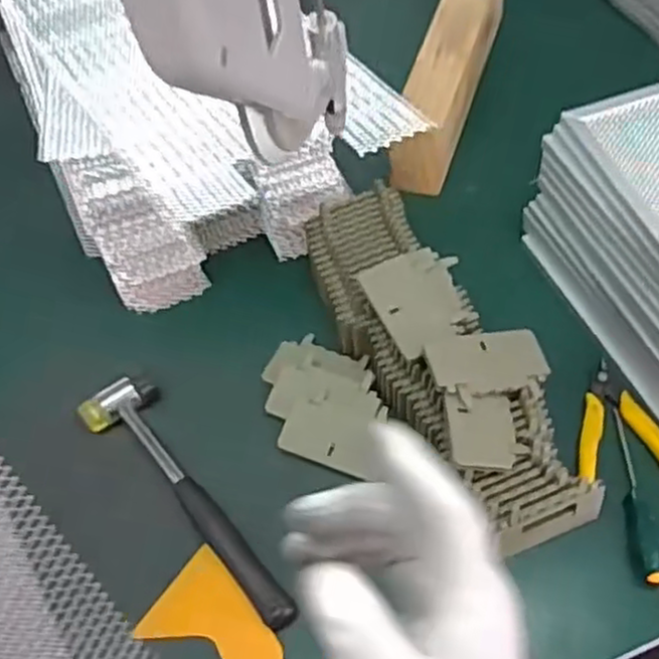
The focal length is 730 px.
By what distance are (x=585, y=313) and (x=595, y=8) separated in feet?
1.398

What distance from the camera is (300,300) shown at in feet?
2.122

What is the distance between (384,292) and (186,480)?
203mm

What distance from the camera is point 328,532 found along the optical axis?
27.0cm

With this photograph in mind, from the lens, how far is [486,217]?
0.698 meters

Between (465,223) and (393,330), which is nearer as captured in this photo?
(393,330)

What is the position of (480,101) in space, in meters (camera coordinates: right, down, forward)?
(0.155, -0.218, 0.793)

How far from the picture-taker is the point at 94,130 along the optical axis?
22.42 inches

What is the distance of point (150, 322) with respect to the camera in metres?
0.653

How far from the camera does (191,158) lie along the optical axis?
53.6cm

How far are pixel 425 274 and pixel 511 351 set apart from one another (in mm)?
91

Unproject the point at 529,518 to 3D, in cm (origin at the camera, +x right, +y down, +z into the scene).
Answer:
(13.3, 12.5, 45.9)

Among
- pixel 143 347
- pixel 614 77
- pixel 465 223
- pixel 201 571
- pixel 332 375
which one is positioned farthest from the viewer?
pixel 614 77

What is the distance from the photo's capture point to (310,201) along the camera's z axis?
65.1 centimetres

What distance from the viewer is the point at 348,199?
0.653 metres

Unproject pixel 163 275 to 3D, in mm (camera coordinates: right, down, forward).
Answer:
(-134, -37, 636)

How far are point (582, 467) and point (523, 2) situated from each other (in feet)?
1.915

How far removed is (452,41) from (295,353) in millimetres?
340

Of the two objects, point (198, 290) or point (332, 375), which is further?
point (198, 290)

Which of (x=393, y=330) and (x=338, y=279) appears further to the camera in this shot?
(x=338, y=279)

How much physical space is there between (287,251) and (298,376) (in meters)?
0.141

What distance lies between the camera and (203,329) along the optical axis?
643 mm

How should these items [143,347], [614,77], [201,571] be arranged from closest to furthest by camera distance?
[201,571]
[143,347]
[614,77]
